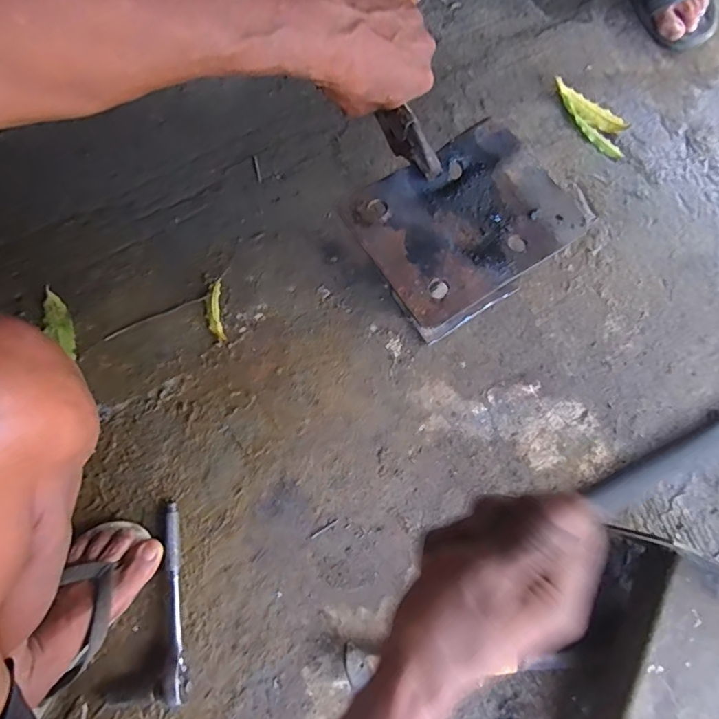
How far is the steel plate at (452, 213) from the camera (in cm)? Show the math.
Edge pixels: (381, 273), (543, 169)
Real size across the view ≈ 15.4 cm
Apparent size = √((543 - 381)² + (273 - 169)²) = 193 px
Focal length ≈ 500 px
Depth = focal length × real size / apparent size = 500 × 15.4 / 193 = 39.9 cm
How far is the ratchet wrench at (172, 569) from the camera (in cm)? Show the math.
Edge pixels: (175, 502), (175, 707)
Real size across the view ≈ 21.8 cm
Apparent size = 707 - 502 = 205 px
Depth = focal length × real size / apparent size = 500 × 21.8 / 205 = 53.2 cm
